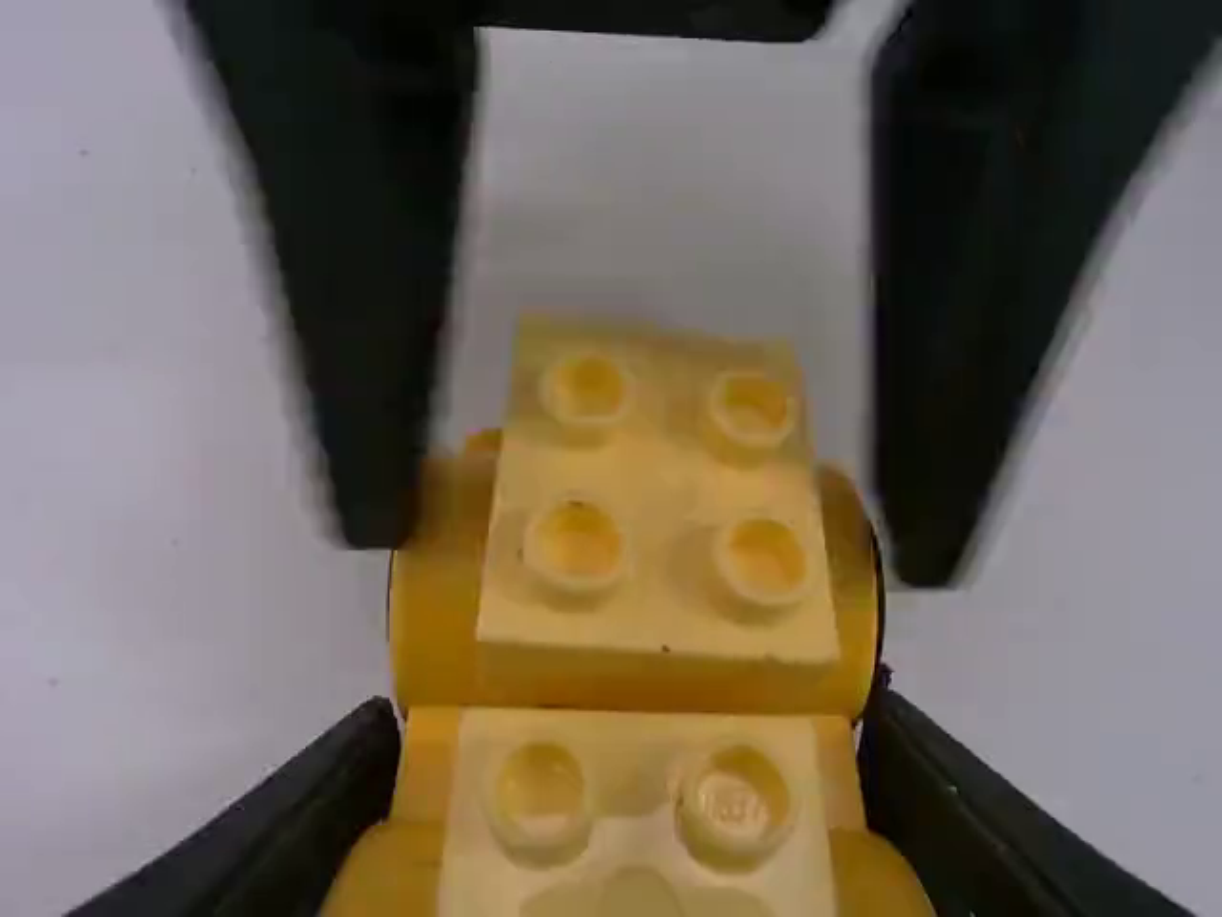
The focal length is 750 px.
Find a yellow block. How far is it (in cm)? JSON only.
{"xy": [655, 535], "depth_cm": 6.9}
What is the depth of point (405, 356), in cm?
7.3
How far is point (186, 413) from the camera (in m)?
0.133
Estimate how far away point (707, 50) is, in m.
0.218
